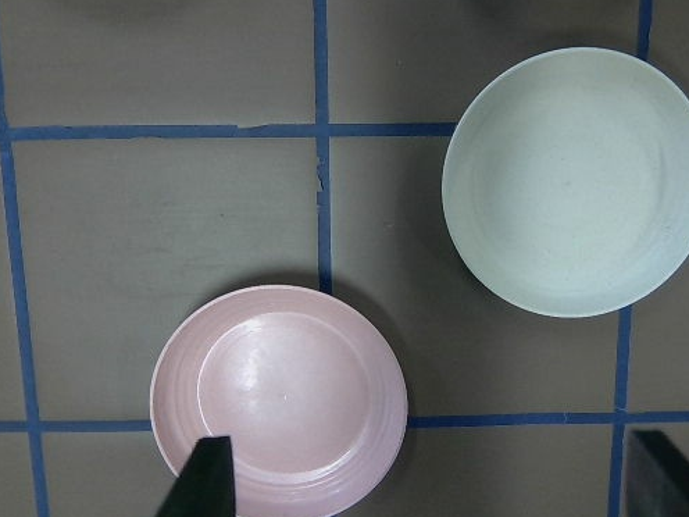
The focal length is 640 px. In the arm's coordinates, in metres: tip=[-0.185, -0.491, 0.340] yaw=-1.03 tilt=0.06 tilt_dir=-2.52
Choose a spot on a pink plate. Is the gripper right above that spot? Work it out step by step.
Pink plate: at (278, 367)
Spot straight below the gripper: (389, 214)
Error right in the image: about -0.093 m
Error up in the image: about -0.128 m
Image right, in the arm's axes = (cos(yaw), sin(yaw)) = (cos(-1.03), sin(-1.03)) = (0.515, -0.857)
Image up, in the arm's axes = (-sin(yaw), cos(yaw)) = (0.857, 0.515)
Move = error right * image right + error up * image up = -0.093 * (0.515, -0.857) + (-0.128) * (0.857, 0.515) = (-0.158, 0.014) m
New position = tip + move = (-0.185, -0.491) + (-0.158, 0.014) = (-0.343, -0.477) m
Distance to move = sqrt((-0.158)^2 + 0.014^2) = 0.159 m
Lined up (within 0.02 m)? 0.159 >= 0.02, so no
